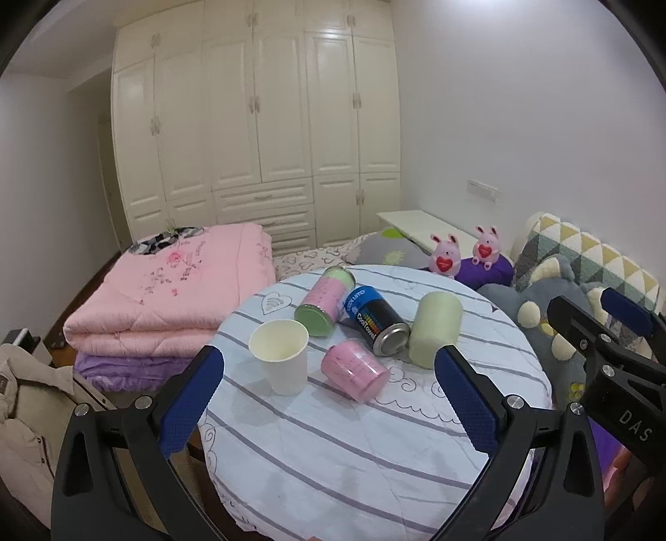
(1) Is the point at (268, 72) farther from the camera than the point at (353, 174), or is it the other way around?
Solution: the point at (353, 174)
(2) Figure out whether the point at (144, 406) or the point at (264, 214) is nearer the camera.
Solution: the point at (144, 406)
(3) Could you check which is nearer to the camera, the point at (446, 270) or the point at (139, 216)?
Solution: the point at (446, 270)
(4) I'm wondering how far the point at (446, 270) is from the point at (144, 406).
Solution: 0.85 metres
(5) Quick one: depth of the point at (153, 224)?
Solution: 1.70 metres
